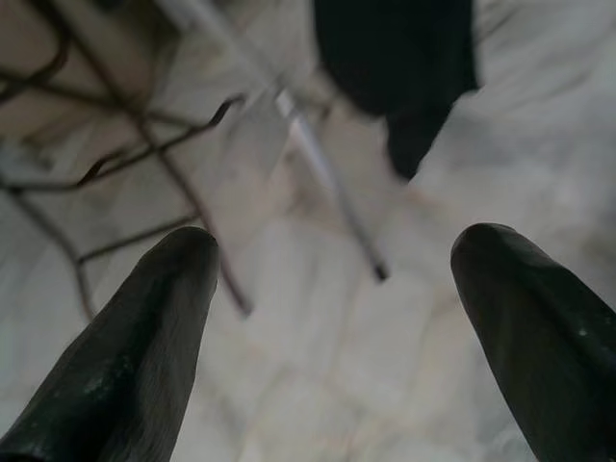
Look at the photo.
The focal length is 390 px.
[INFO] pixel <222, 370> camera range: 81.9cm
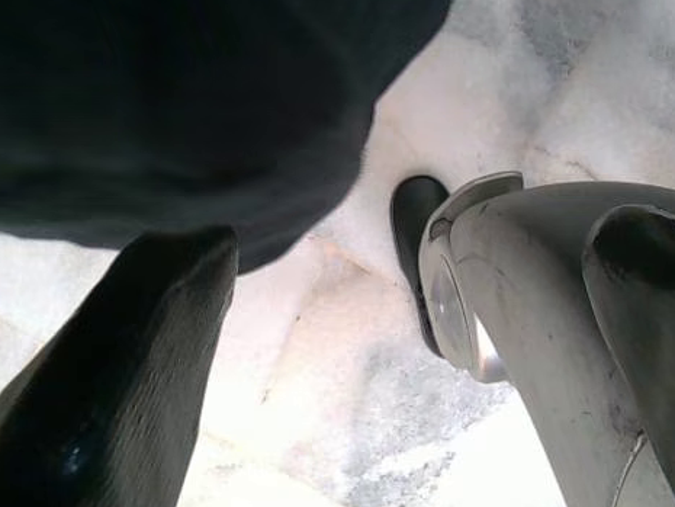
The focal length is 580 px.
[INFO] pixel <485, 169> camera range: 59.9cm
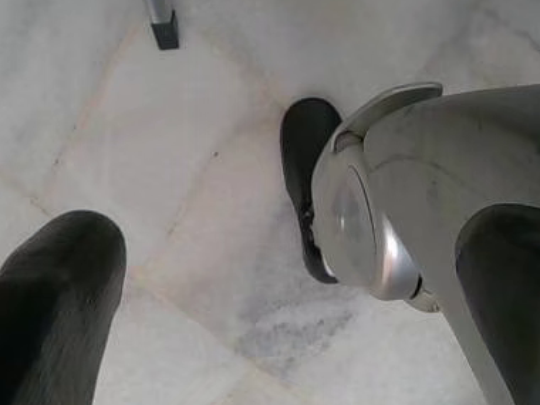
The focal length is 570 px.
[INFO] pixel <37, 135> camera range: 60.6cm
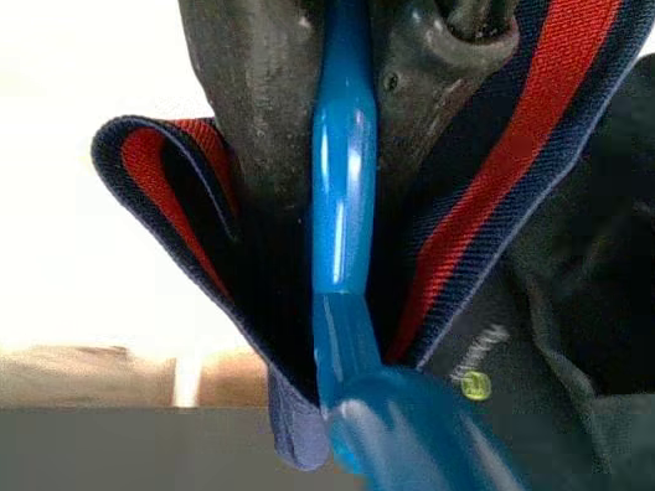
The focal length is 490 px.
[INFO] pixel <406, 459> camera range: 5.5cm
